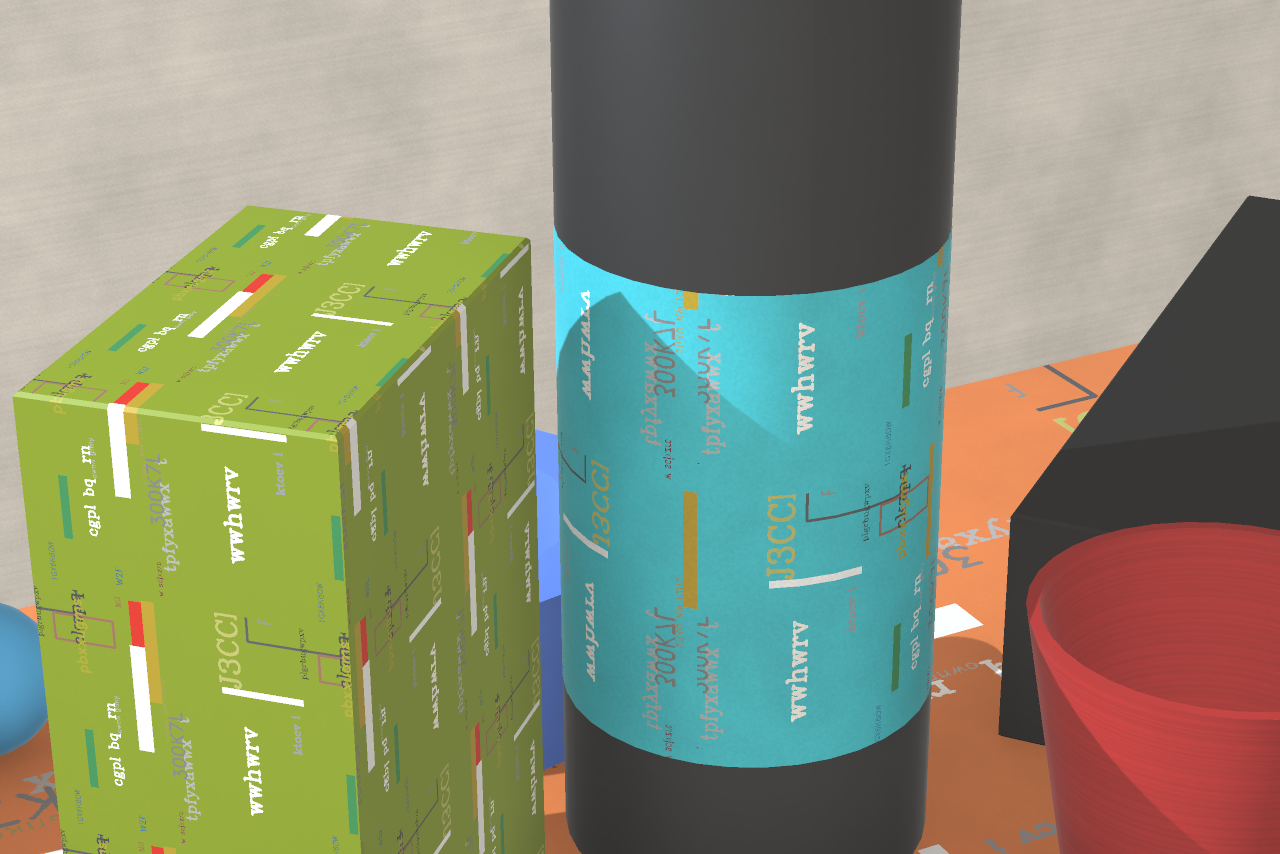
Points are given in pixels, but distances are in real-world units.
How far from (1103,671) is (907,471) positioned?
0.08 m

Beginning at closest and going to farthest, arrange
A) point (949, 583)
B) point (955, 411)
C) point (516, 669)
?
1. point (516, 669)
2. point (949, 583)
3. point (955, 411)

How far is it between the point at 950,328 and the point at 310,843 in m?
0.79

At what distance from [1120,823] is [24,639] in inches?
10.81

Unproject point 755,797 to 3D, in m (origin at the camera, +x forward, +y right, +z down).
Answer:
(0.644, 0.026, 0.084)

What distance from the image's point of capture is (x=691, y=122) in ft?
1.89

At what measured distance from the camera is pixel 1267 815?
60.1cm

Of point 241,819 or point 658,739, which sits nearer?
point 241,819

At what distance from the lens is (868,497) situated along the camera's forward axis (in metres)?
0.62

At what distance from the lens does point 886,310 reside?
0.60 meters

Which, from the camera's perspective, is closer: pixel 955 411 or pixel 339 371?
pixel 339 371

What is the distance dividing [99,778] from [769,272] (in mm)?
170

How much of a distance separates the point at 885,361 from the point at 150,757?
17.6 cm

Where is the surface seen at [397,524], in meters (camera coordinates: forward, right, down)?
(0.540, -0.046, 0.019)

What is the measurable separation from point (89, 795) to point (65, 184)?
54.6 cm

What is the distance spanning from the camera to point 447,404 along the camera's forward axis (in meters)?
0.56

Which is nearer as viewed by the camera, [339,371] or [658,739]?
[339,371]

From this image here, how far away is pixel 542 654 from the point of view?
700mm

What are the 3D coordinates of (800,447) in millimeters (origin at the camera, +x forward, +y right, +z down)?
(607, 34, 4)

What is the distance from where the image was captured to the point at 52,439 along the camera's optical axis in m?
0.53

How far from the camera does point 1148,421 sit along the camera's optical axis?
0.75 meters

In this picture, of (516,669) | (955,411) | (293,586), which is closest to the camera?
(293,586)

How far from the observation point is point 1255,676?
2.194ft
